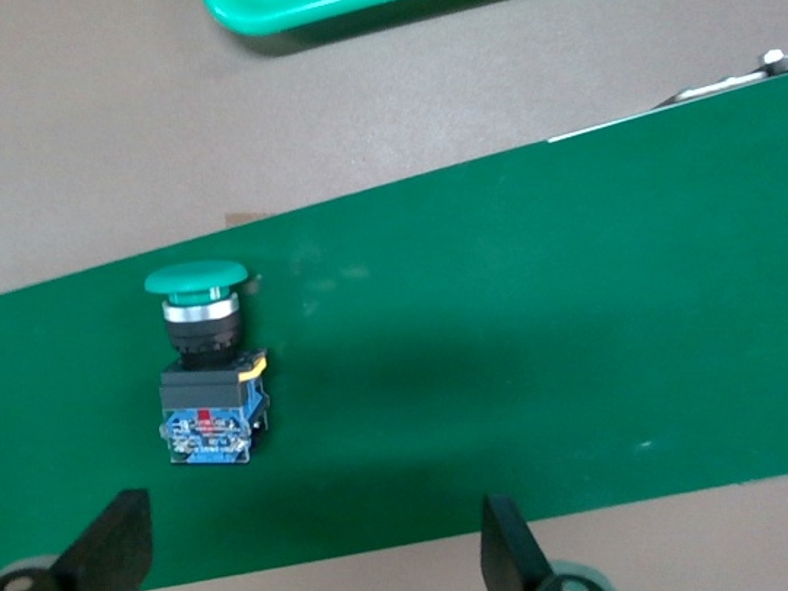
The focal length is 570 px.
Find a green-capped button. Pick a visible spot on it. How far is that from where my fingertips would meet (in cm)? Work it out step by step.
Where the fingertips would meet: pixel (321, 508), depth ≈ 16.4 cm
Green-capped button: pixel (194, 282), depth ≈ 21.7 cm
Forward = object depth − fingertip depth = 21.7 − 16.4 = 5.3 cm
Right of the fingertips ≈ -5.2 cm
Down from the fingertips ≈ -6.8 cm
Straight-line distance = √(forward² + right² + down²) = √(5.3² + (-5.2)² + (-6.8)²) = 10.1 cm
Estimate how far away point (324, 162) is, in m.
0.297
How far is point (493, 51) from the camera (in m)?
0.280
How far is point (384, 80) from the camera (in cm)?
28.8
